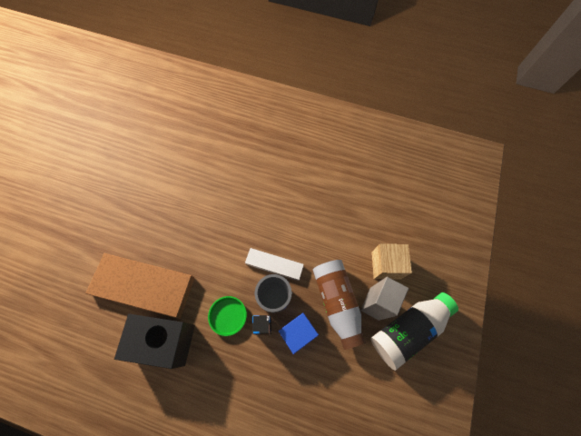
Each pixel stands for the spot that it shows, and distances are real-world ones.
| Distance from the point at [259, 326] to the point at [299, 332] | 0.053 m |
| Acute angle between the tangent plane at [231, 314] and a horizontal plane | 0° |
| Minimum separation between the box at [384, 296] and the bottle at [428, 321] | 0.009 m |
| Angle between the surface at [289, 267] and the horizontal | 0° |
